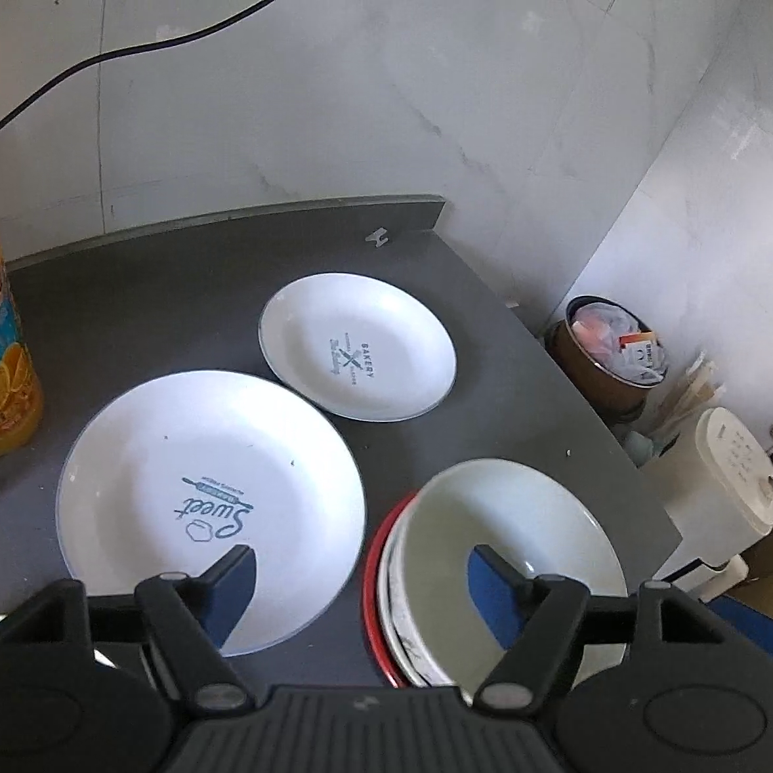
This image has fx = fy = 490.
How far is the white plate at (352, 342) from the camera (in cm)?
42.4
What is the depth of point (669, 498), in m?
0.604
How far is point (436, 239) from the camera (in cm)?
60.1
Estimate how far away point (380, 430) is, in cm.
40.8
